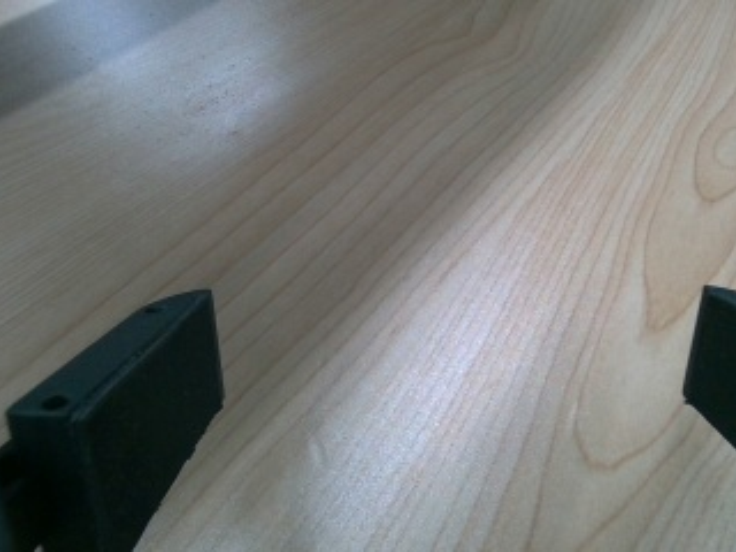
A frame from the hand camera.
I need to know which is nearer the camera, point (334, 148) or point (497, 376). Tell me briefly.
point (497, 376)
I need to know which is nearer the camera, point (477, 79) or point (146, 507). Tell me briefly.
point (146, 507)
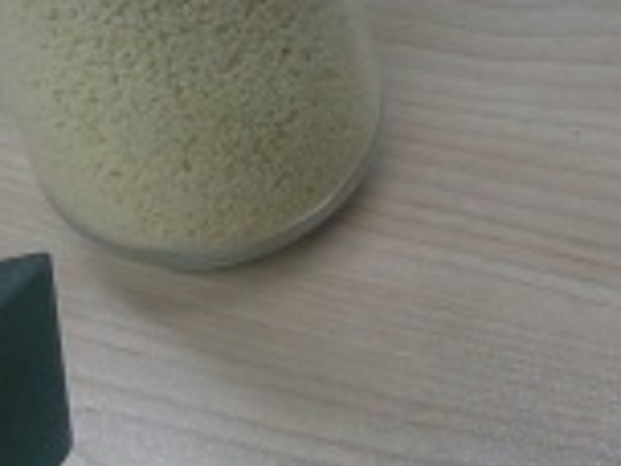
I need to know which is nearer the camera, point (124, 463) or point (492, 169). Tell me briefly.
point (124, 463)
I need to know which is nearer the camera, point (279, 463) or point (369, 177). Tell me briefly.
point (279, 463)
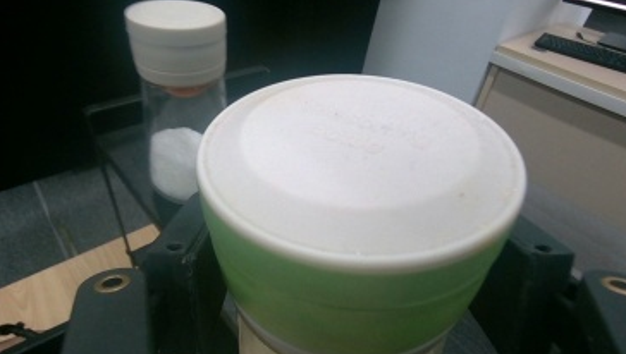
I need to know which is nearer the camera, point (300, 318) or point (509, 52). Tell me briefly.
point (300, 318)
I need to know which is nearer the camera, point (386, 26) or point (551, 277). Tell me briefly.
point (551, 277)
